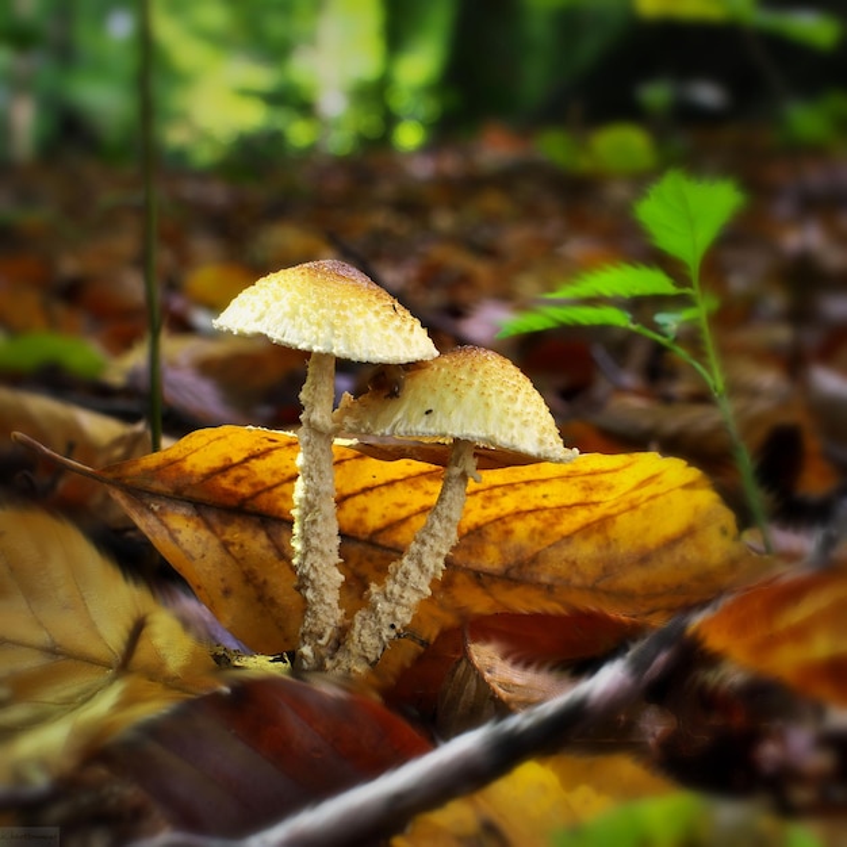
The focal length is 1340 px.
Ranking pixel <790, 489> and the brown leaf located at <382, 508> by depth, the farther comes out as pixel <790, 489>.
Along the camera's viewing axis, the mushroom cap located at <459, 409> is 19.1 centimetres out.
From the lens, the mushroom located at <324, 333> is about 18.7 centimetres away.
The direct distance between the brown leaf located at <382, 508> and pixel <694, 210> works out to 6.9 centimetres.
